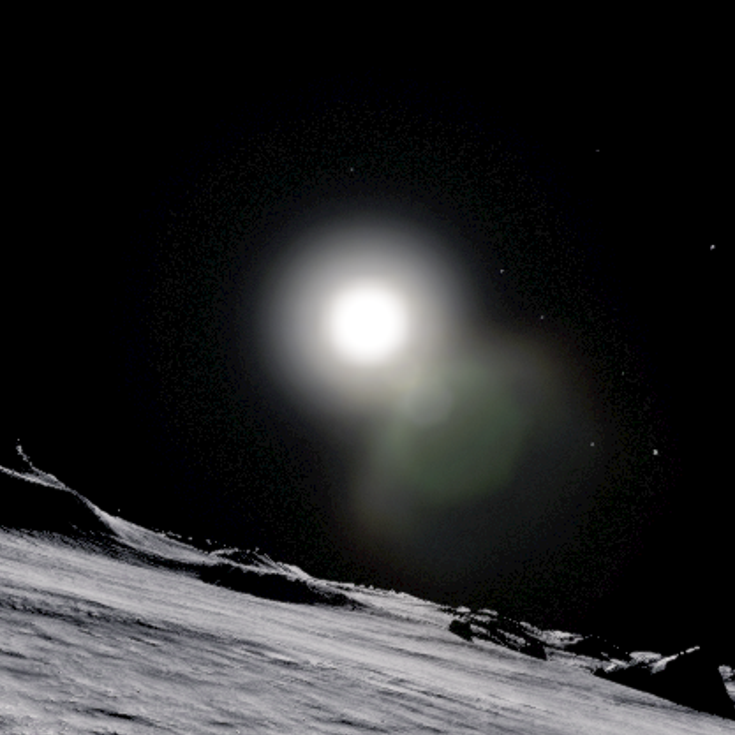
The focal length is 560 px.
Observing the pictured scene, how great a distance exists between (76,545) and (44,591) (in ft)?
126

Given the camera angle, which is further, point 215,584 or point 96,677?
point 215,584

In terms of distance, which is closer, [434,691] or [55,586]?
[434,691]

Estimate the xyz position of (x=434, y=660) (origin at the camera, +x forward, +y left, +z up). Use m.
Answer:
(29.04, -3.67, -15.68)

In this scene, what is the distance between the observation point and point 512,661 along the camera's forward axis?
140ft

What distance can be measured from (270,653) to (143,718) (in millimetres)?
10154

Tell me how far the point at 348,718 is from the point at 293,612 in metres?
32.5

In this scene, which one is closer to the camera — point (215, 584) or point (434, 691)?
point (434, 691)

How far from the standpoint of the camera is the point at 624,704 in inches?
1180

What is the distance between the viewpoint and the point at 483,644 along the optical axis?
5244cm

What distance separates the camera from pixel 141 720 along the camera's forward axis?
7.87m

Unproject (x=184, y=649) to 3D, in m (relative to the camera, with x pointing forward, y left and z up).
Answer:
(14.35, 4.52, -7.20)

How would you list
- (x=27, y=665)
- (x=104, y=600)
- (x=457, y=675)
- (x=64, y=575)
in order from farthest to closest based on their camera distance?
(x=64, y=575) > (x=457, y=675) > (x=104, y=600) > (x=27, y=665)

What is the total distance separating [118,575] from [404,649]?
18086mm

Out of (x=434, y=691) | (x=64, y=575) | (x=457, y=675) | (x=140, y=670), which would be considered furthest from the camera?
(x=64, y=575)

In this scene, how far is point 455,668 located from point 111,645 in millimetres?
19457

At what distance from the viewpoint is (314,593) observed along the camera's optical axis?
196 feet

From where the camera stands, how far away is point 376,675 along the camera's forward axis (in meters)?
17.7

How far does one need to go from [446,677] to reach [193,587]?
25.1 metres

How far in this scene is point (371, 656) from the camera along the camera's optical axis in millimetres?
23244

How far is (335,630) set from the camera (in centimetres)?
3354

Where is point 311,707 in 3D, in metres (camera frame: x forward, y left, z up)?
(11.02, 1.06, -6.80)

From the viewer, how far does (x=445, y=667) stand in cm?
2646
